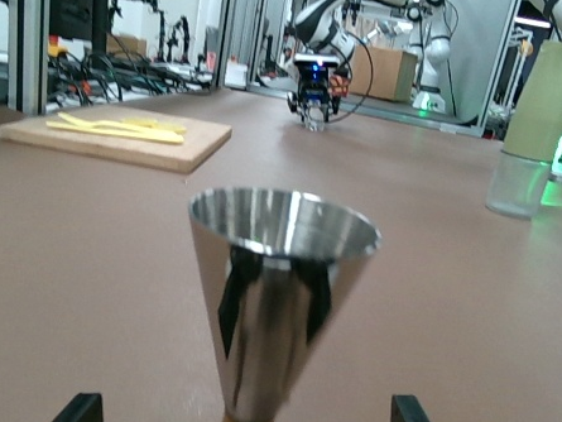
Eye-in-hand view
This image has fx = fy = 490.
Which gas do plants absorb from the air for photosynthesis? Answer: Plants absorb carbon dioxide from the air for photosynthesis.
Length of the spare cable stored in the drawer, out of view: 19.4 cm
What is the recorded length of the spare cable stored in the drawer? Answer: The recorded length of the spare cable is 19.4 cm.
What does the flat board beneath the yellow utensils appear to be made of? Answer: The board appears to be made of wood.
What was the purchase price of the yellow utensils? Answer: The photo cannot show that.
Which of the spot at pixel (x=230, y=157) and the steel jigger near (x=275, y=289) is the camera farther from? Answer: The spot at pixel (x=230, y=157)
Okay, the spot at pixel (x=283, y=133) versus the spot at pixel (x=144, y=81): which one's closer to the camera? Answer: The spot at pixel (x=283, y=133)
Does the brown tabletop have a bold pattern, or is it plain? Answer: The tabletop is plain, with no bold pattern.
